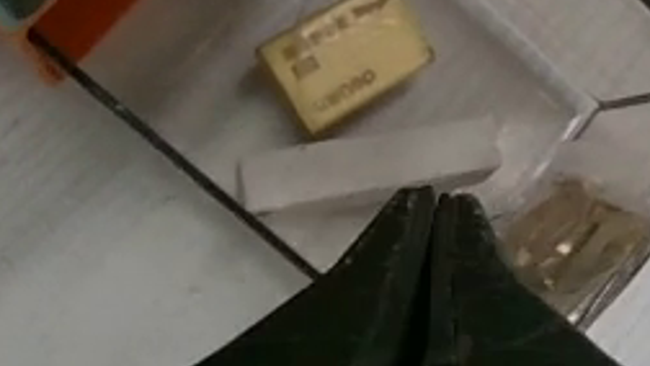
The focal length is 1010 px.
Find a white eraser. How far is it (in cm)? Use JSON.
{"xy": [452, 153], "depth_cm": 22.9}
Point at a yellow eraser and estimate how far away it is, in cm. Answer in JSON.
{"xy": [362, 47], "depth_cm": 21.6}
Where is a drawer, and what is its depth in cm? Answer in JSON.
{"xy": [602, 101], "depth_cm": 25.5}
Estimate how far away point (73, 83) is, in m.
0.217
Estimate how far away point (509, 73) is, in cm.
24.9
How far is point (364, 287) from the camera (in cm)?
10.3
